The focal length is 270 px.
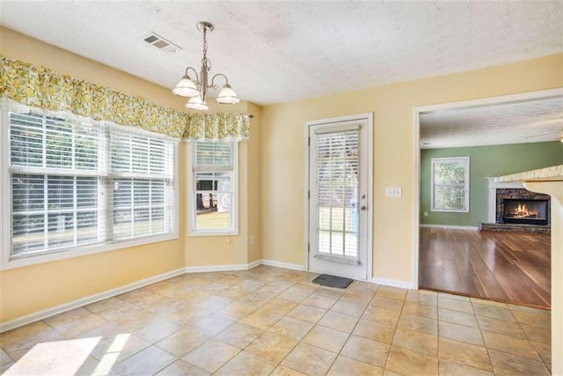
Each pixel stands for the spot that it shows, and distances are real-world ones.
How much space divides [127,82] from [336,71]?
7.79ft

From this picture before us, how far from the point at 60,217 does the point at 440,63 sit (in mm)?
4084

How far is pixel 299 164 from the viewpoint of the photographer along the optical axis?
400cm

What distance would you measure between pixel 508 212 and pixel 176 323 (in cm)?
869

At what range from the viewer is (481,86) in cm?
292

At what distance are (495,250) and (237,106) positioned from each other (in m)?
5.47

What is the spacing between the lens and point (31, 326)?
234 centimetres

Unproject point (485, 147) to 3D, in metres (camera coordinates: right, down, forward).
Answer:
(5.49, -1.09, 7.33)

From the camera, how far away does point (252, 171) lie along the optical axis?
4.11 m

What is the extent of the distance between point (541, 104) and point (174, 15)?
15.9 feet

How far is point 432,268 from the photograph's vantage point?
13.4 feet

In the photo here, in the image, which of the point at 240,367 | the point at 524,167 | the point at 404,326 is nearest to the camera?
the point at 240,367

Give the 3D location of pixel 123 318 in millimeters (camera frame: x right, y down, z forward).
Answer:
(-1453, 1198, 2502)

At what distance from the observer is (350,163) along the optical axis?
11.9ft

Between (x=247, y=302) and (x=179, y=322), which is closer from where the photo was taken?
(x=179, y=322)

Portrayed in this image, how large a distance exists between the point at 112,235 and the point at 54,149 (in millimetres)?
1032

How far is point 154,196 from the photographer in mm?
3473

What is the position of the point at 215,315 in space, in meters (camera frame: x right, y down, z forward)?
(-0.62, 1.20, 2.56)

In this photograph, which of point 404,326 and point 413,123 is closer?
point 404,326

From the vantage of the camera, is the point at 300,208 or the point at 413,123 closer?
the point at 413,123

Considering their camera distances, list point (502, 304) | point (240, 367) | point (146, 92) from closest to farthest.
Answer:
point (240, 367) → point (502, 304) → point (146, 92)

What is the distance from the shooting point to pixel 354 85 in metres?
3.45

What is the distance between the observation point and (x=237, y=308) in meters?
2.71
